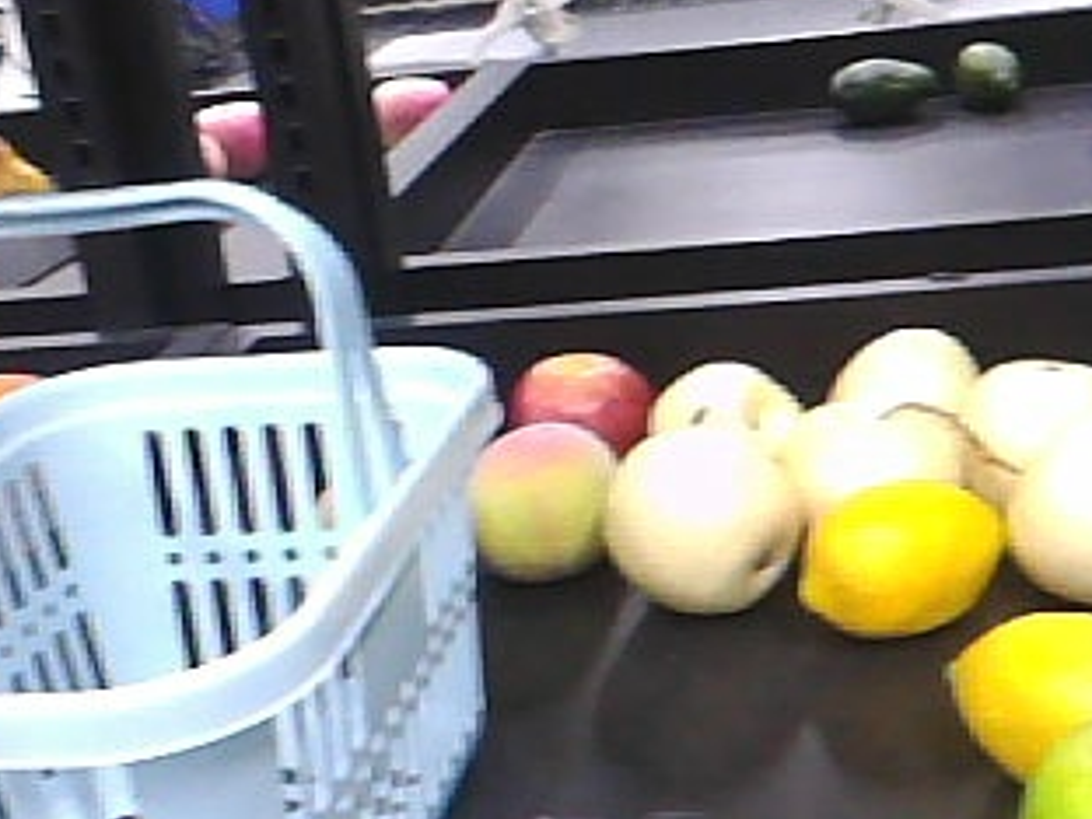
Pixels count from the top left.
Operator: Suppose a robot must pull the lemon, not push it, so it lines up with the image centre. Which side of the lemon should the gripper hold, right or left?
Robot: Left.
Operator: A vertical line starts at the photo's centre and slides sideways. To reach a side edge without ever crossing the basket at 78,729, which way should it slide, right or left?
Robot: Right.
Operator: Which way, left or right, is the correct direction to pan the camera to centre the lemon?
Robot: Right.
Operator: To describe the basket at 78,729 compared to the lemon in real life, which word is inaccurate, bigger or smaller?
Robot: Smaller.
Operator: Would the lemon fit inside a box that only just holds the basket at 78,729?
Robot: Yes.
